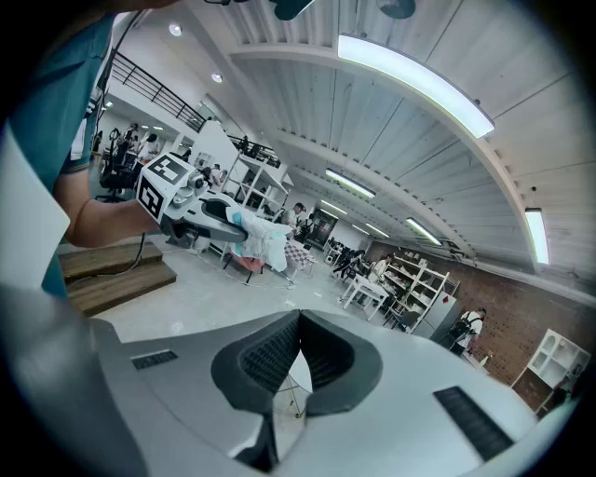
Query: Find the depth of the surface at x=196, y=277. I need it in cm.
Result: That's 194.5 centimetres.
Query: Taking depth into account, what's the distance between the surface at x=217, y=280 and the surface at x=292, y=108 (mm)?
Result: The distance is about 3418 millimetres.
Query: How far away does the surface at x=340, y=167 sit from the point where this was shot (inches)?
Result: The camera is 134.1 inches from the surface at x=340, y=167.
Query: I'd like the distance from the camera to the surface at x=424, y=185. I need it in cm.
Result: About 218.6 centimetres.
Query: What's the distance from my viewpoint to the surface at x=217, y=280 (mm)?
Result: Somewhere near 2153 millimetres.
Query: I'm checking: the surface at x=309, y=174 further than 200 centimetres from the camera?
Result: yes
